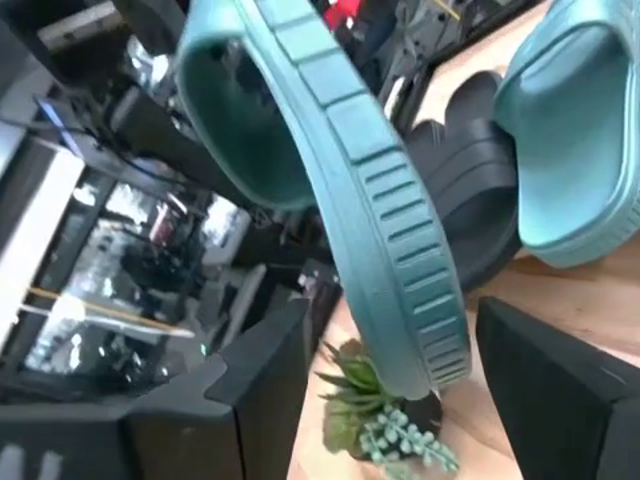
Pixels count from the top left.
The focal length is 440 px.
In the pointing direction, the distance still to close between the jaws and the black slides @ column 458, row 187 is 244 millimetres.
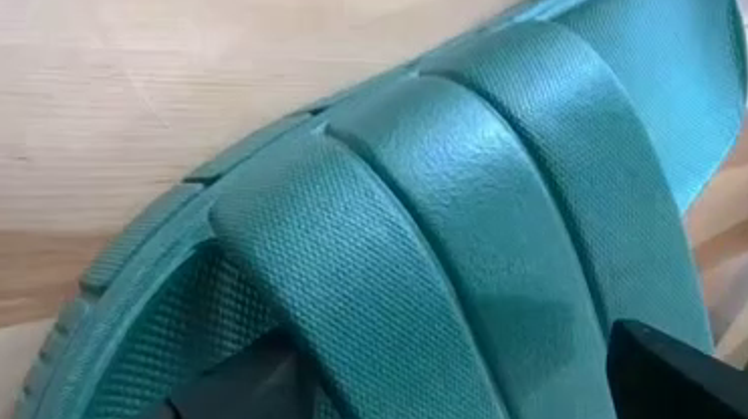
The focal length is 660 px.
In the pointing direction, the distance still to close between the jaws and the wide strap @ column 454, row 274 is 5 millimetres.
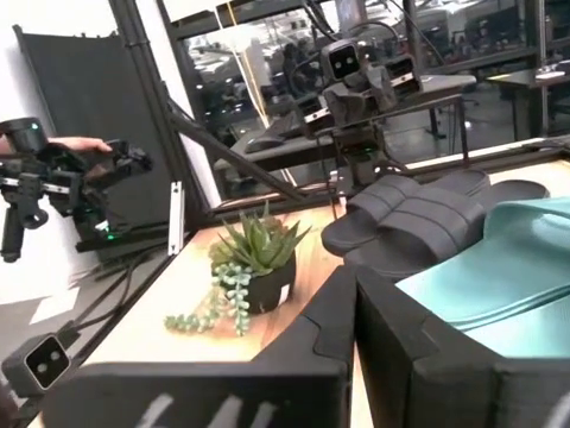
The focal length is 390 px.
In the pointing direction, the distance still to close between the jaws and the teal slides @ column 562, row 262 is 171 millimetres.
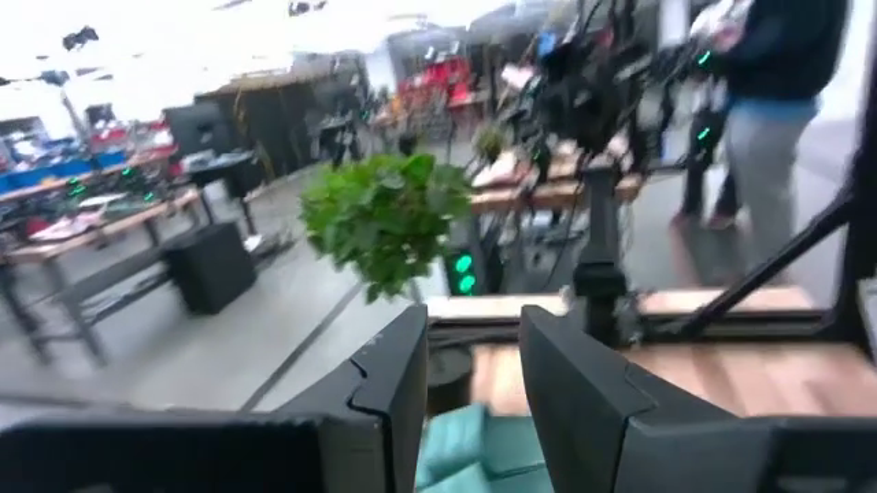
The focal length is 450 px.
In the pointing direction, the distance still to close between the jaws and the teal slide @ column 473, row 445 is 298 millimetres.
